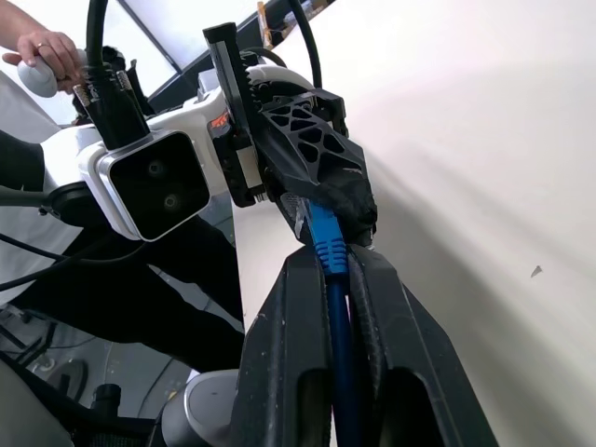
Q1. how much farther is point (x=480, y=159) compared to point (x=258, y=111)
Give it in inches.
A1. 3.2

Q2. How much is the distance from point (x=538, y=205) to point (x=244, y=243)? Give it in inches.
A2. 8.9

Q3. Let me know the depth of point (x=244, y=243). Give it in inches.
A3. 13.0

